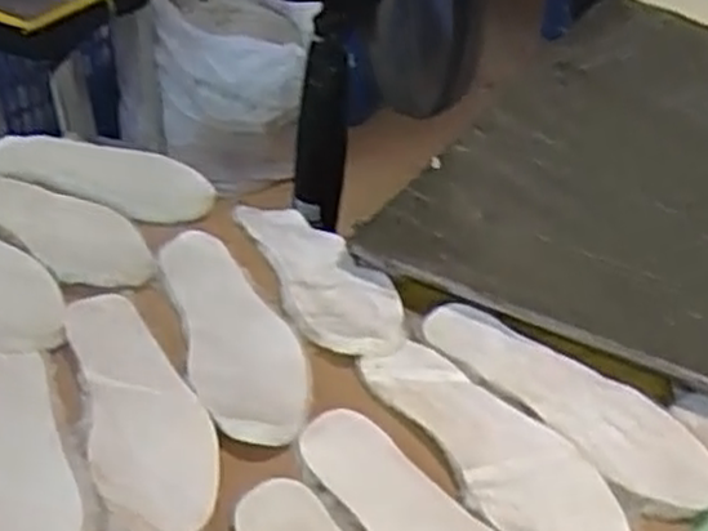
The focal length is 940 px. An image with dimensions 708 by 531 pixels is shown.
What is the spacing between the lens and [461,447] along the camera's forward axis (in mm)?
738

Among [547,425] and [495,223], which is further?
[495,223]

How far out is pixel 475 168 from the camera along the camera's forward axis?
1.02 m

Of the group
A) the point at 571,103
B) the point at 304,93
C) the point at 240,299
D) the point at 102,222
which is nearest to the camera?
the point at 240,299

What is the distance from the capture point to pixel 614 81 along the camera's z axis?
1.16 m

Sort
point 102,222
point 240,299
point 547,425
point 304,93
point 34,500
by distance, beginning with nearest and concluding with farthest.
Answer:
point 34,500 < point 547,425 < point 240,299 < point 102,222 < point 304,93

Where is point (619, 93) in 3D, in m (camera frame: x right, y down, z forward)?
(0.319, -0.207, 1.132)

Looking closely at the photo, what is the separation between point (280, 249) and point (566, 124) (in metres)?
0.43

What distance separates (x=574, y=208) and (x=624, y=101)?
187 mm

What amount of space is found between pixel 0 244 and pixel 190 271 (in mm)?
190

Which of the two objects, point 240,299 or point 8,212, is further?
point 8,212

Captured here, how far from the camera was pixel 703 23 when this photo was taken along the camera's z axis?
130.3cm

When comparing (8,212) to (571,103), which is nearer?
(8,212)

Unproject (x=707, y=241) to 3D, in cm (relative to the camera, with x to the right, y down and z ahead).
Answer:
(35.2, -2.4, 94.0)

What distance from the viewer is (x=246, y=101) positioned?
1.92 m

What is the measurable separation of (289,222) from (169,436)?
296mm

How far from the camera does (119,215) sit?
94.4cm

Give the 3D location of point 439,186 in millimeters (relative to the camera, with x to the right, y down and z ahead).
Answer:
(89, -83, 992)

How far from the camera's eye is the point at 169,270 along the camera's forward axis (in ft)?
2.90

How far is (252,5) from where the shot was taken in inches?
81.60

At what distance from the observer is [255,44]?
1.92m

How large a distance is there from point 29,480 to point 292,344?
23.7 centimetres

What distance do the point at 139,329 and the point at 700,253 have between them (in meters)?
0.54
